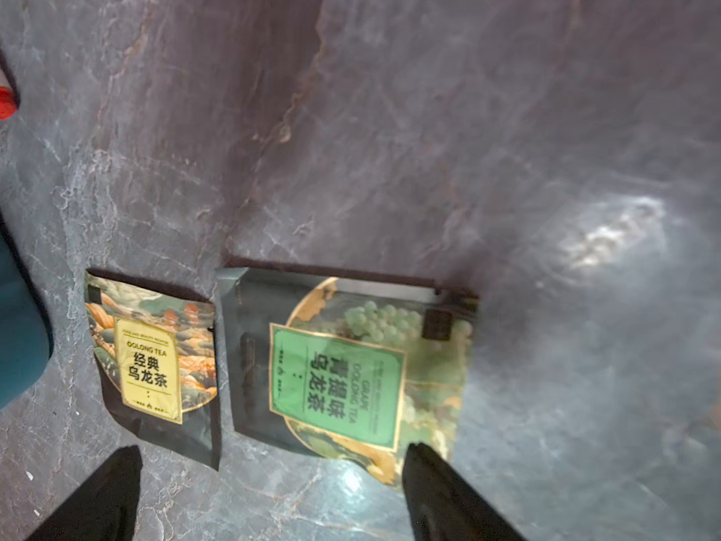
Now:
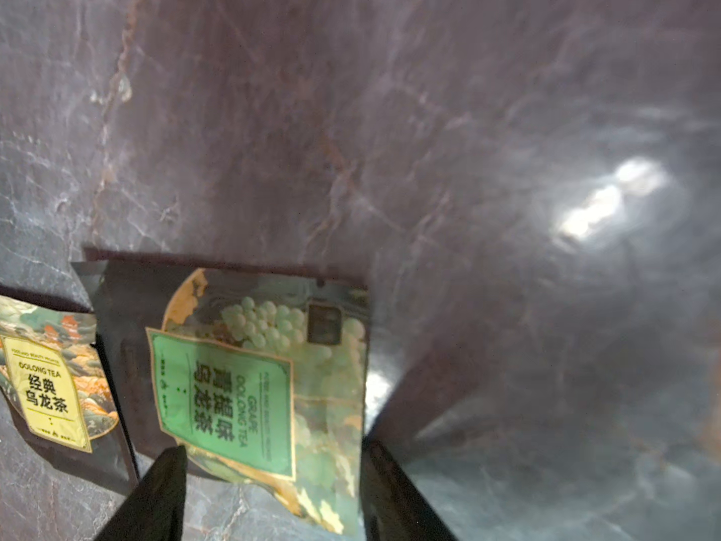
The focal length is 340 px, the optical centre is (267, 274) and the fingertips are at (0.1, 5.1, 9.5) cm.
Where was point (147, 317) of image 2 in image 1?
[274, 315]
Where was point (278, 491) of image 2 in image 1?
[376, 461]
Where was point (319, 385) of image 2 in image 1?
[428, 372]
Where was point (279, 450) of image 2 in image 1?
[385, 425]
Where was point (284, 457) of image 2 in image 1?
[388, 431]
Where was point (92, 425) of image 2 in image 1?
[187, 399]
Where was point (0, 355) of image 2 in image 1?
[110, 334]
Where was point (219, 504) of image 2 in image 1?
[296, 472]
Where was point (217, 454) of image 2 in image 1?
[325, 430]
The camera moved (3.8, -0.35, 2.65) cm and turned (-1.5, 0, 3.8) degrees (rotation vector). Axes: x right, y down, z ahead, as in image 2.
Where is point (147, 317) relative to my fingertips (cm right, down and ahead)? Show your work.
In image 1: (274, 315)
Lens distortion: small
Without the rotation = (274, 315) rotated by (1.5, 0, -3.8) degrees = (276, 305)
Shift in x = 276 - 147 = 129 px
Pixels from centre = 276 - 267 = 9 px
Depth = (focal length × move right - pixels from centre × move ahead) / shift = (340 × 3.8 - 9 × 2.65) / 129 = (1292 - 23.85) / 129 = 1268.15 / 129 = 9.8 cm
Right of the camera = (x - centre x) × depth / focal length = (147 - 267) × 9.8 / 340 = -3.5 cm
Down from the camera = (y - centre y) × depth / focal length = (317 - 274) × 9.8 / 340 = 1.2 cm
Offset = (right, down, depth) - fingertips = (-3.5, 1.2, 9.8) - (0.1, 5.1, 9.5) = (-3.6, -3.9, 0.3) cm
Would the fingertips close on that exact spot? no
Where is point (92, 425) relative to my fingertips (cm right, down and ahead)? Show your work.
In image 1: (187, 399)
Lens distortion: small
Without the rotation = (187, 399) rotated by (1.5, 0, -3.8) degrees = (196, 394)
Shift in x = 196 - 92 = 104 px
Pixels from centre = 196 - 267 = -71 px
Depth = (focal length × move right - pixels from centre × move ahead) / shift = (340 × 3.8 - (-71) × 2.65) / 104 = (1292 - (-188.15)) / 104 = 1480.15 / 104 = 14.2 cm
Right of the camera ≈ -7.3 cm
Down from the camera ≈ 5.9 cm
Offset = (right, down, depth) - fingertips = (-7.3, 5.9, 14.2) - (0.1, 5.1, 9.5) = (-7.4, 0.8, 4.7) cm
Would the fingertips close on that exact spot? no
